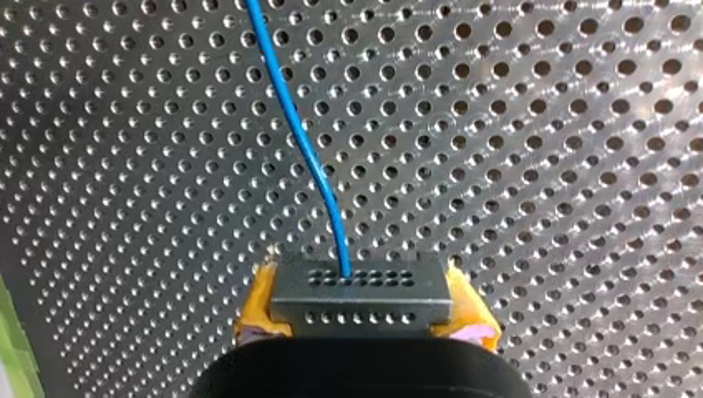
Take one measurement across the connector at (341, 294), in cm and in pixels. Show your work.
Real size ≈ 4.0 cm
Edge pixels: (272, 294), (448, 294)
Apparent size = 448 - 272 = 176 px
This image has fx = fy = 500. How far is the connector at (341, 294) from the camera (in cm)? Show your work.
Depth = focal length * real size / apparent size = 500 * 4.0 / 176 = 11.4 cm
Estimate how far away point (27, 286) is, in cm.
42.9
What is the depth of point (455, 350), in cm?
8.4
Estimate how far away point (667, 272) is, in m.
0.296
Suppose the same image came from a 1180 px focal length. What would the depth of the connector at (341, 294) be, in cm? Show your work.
Depth = focal length * real size / apparent size = 1180 * 4.0 / 176 = 26.8 cm
